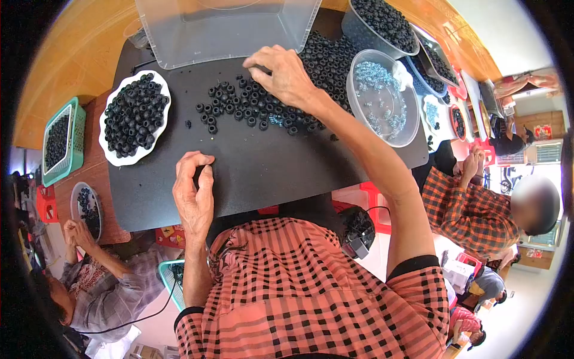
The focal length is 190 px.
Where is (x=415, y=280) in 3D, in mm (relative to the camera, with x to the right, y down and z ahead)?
(149, 129, 161)

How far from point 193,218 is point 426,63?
2.345ft

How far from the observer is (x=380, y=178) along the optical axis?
0.267 meters

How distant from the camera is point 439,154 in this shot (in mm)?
669

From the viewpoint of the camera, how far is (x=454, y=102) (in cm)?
64.5

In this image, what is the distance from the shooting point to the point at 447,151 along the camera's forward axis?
0.669m

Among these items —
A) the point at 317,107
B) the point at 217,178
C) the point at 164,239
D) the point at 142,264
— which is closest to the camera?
the point at 317,107

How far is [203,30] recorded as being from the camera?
0.271 metres

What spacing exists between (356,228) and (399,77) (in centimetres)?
62.4

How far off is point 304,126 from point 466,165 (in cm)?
76.4

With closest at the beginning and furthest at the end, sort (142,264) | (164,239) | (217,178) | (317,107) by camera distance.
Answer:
(317,107) → (217,178) → (142,264) → (164,239)

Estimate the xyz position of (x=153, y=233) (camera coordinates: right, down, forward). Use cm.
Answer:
(-75.1, 31.3, 73.6)

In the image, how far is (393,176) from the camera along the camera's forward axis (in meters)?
0.252

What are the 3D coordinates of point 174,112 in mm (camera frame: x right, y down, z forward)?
(-217, -113, 269)

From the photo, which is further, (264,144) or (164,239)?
(164,239)

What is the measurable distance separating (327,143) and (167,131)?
305mm

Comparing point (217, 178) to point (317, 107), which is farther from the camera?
point (217, 178)

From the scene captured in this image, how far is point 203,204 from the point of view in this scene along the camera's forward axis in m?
0.231

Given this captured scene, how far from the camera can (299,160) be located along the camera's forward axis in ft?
1.099

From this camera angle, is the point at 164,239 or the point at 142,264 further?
the point at 164,239

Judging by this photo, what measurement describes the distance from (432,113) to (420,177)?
0.299 metres

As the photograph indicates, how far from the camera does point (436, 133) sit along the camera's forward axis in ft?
1.903

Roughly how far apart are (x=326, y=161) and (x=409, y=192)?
0.170 metres
